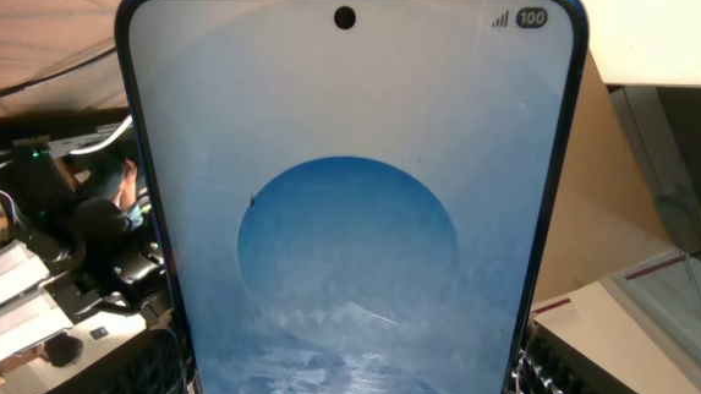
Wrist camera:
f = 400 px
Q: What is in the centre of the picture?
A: It is a smartphone with a dark frame.
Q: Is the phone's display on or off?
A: Switched on
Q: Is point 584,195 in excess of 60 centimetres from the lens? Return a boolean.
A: true
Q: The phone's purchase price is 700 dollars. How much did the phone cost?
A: 700 dollars
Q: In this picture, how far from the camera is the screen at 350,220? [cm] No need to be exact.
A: 8 centimetres
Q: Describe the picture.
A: A smartphone showing a pale blue wallpaper with a darker blue circle is seen close up, with black equipment and cables on the left and tan and white surfaces on the right.
